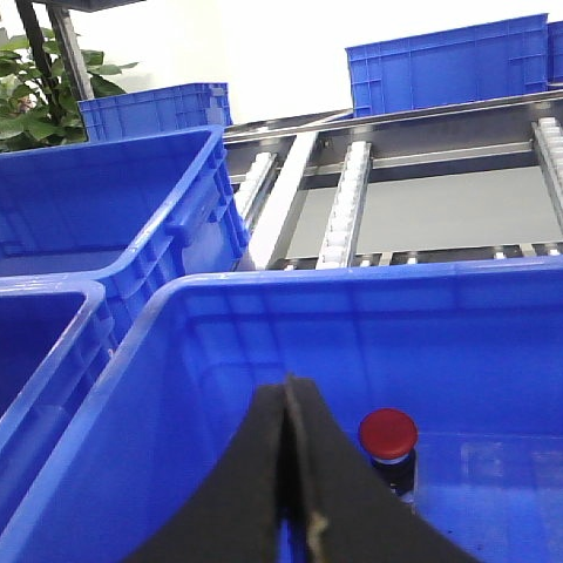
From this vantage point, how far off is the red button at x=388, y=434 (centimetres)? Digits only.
38.6
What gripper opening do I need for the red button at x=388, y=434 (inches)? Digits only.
1.5
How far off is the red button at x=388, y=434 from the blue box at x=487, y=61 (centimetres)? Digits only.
113.9
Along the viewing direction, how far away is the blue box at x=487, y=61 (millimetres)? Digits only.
1290
